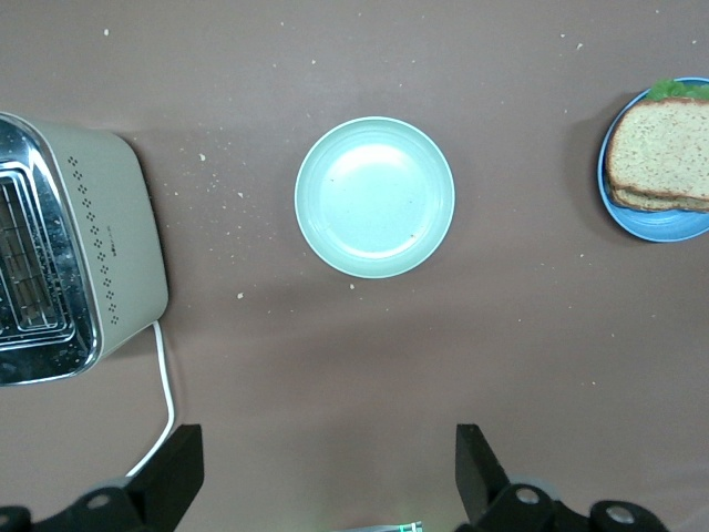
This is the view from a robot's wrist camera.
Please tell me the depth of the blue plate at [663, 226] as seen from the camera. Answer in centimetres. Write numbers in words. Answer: Fifty-six centimetres
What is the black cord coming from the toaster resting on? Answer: The cord is white, and it rests on the brown-grey surface.
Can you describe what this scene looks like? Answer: A brown-grey surface scattered with small pale specks is seen from above, with an empty pale green plate near the middle. A toaster sits on the left, and a sandwich with some greenery is on a blue plate at the right edge. Two dark gripper fingers reach in from the bottom.
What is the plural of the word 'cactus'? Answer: Cacti or cactuses.
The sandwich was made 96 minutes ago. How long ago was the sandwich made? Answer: The sandwich was made 96 minutes ago.
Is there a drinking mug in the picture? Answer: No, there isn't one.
